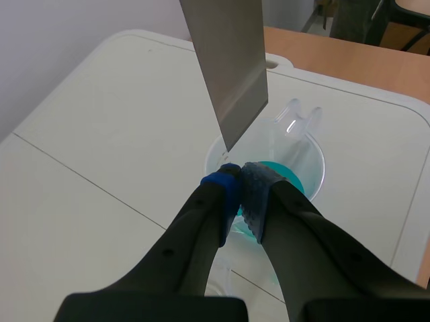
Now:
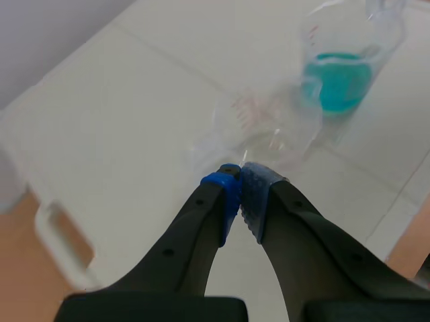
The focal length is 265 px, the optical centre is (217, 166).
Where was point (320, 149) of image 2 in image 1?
[264, 291]
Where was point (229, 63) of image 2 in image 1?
[152, 177]
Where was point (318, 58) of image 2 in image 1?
hidden
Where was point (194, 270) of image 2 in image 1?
on the gripper
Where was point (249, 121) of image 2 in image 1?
hidden
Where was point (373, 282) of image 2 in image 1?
on the gripper
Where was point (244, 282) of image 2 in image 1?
out of view
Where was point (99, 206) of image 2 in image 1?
out of view
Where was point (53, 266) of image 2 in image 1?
out of view
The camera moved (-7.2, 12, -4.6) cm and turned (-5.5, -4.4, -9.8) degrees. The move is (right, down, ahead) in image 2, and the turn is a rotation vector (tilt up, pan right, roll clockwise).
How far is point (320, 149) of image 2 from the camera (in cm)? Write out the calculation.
Same point in image 1: (264, 291)
Lens distortion: small
With the camera's turn undone = (264, 291) rotated by (5.5, 4.4, 9.8) degrees = (263, 270)
Disparity in y = 270 - 149 = 121 px
Pixels from centre = 270 - 166 = 104 px
Depth = (focal length · move down - pixels from centre · move ahead) / disparity = (265 · 12 - 104 · (-4.6)) / 121 = (3180 - (-478.4)) / 121 = 3658.4 / 121 = 30.2 cm
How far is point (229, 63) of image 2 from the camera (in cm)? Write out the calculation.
Same point in image 1: (152, 177)
Lens distortion: small
With the camera's turn undone = (152, 177) rotated by (5.5, 4.4, 9.8) degrees = (174, 142)
Disparity in y = 142 - 63 = 79 px
Pixels from centre = 142 - 166 = -24 px
Depth = (focal length · move down - pixels from centre · move ahead) / disparity = (265 · 12 - (-24) · (-4.6)) / 79 = (3180 - 110.4) / 79 = 3069.6 / 79 = 38.9 cm
